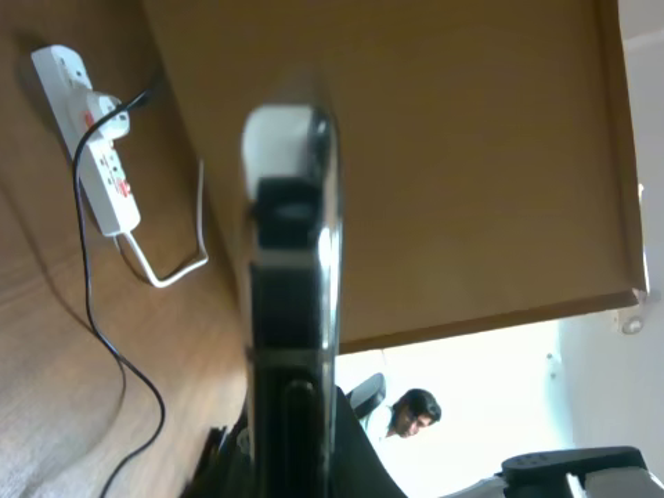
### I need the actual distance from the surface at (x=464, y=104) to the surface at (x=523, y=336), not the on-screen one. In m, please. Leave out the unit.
2.125

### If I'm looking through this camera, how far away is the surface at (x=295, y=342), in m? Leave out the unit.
0.060

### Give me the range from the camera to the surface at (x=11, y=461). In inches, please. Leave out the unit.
12.2

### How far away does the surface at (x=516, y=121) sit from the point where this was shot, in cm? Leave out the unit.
81.6

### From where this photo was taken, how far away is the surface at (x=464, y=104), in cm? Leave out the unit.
81.2

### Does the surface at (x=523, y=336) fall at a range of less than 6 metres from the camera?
Yes.

